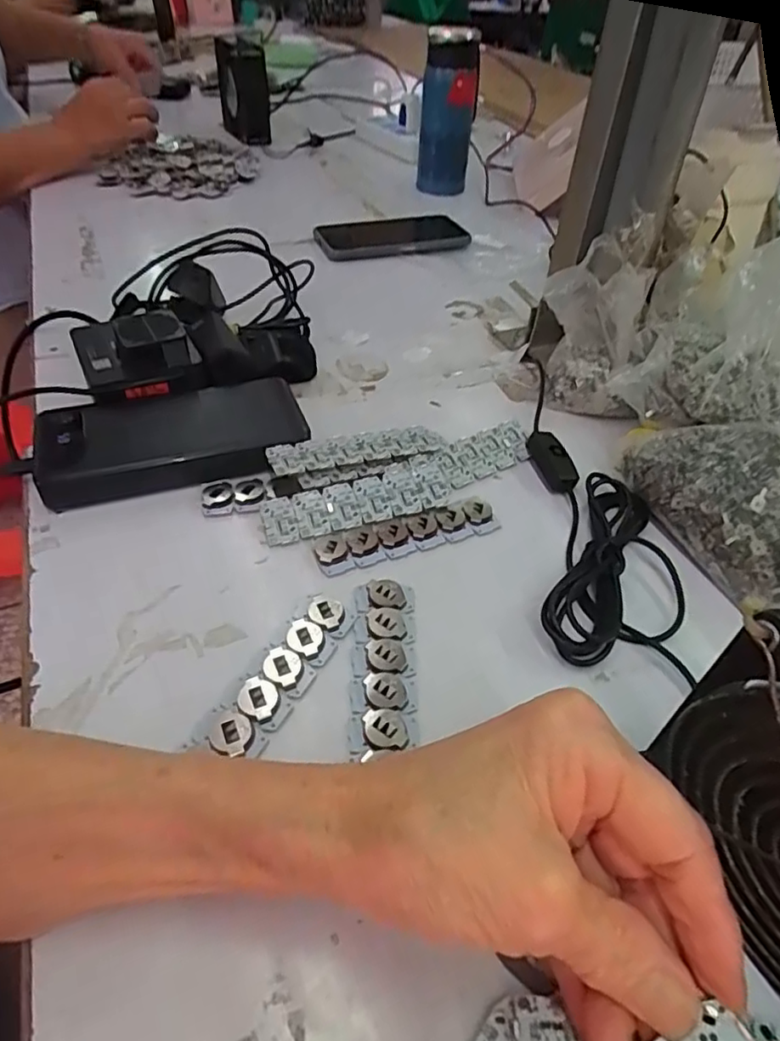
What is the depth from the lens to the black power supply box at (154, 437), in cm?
37.5
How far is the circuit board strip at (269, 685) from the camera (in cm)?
27.6
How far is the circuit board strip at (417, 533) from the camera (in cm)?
34.2
